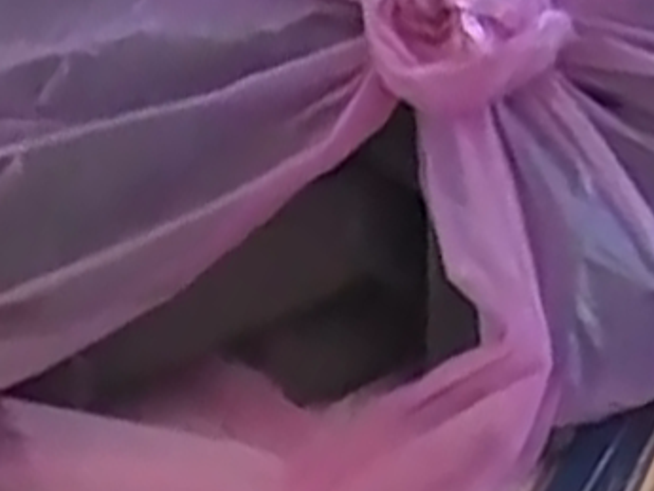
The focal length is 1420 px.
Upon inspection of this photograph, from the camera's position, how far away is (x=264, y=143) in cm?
71.6

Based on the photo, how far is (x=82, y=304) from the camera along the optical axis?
2.321ft

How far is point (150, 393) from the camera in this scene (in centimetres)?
81.5

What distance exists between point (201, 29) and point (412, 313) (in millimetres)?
179

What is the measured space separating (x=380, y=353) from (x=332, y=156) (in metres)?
0.115

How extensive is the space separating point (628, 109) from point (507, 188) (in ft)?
0.284

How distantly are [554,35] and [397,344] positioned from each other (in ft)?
0.597

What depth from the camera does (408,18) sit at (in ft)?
2.277

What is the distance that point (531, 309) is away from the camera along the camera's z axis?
2.104 feet

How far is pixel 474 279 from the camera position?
2.074ft

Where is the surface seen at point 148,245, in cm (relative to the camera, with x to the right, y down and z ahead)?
(-8.6, 0.0, 70.1)

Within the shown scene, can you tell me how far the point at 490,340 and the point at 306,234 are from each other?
0.125 meters

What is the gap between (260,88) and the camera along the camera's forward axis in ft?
2.330

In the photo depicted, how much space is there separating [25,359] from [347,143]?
0.626 feet

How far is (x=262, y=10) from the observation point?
73.3cm

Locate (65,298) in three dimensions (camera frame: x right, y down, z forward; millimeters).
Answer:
(-126, 26, 705)

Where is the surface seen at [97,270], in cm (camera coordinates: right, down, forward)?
(-11.0, 1.2, 70.2)

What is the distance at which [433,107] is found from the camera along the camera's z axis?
67.8 centimetres

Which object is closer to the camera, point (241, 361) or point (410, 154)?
point (410, 154)
